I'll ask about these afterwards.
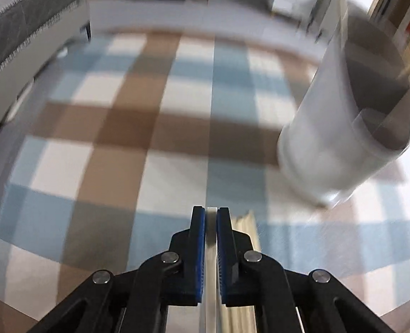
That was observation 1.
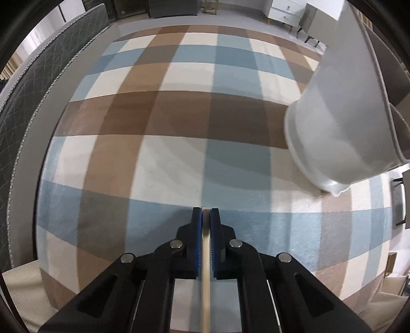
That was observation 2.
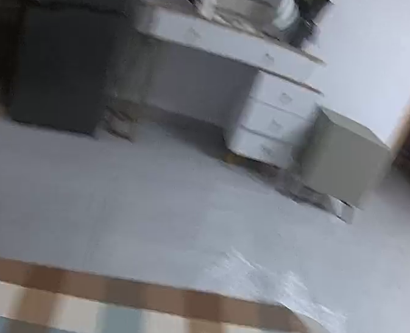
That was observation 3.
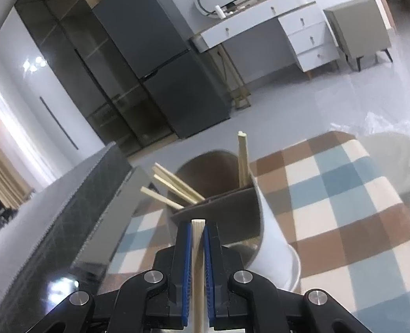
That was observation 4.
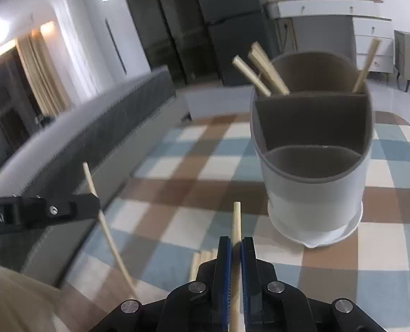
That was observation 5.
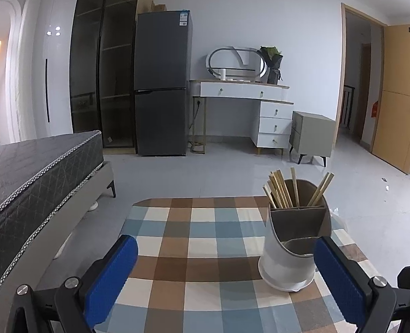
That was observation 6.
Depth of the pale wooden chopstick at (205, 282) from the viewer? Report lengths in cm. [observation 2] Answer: 10.9 cm
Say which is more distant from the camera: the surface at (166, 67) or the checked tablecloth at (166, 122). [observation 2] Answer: the surface at (166, 67)
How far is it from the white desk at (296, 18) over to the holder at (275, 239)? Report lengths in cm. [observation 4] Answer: 173.1 cm
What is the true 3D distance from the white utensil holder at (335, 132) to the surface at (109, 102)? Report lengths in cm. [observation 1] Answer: 25.7 cm
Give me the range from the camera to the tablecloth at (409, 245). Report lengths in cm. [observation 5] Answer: 14.8 cm
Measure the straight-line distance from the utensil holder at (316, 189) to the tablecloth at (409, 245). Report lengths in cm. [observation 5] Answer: 15.1 cm
